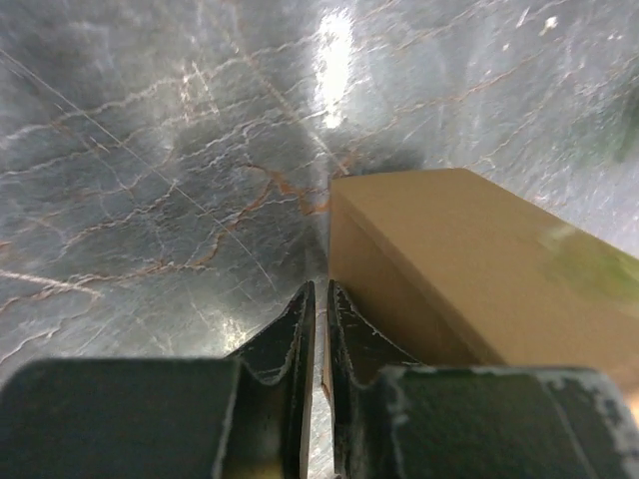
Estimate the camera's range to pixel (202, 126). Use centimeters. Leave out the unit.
10.7
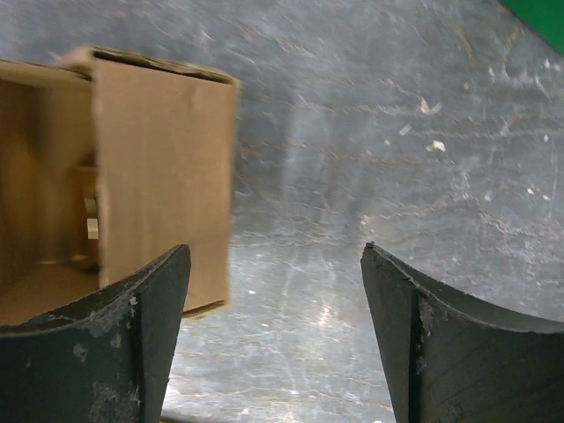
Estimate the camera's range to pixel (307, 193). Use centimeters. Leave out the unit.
22.5
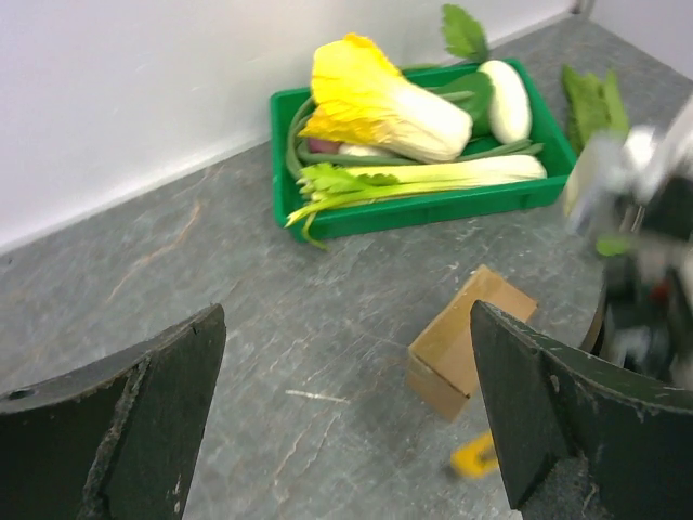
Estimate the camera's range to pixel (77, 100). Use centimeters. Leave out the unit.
51.8
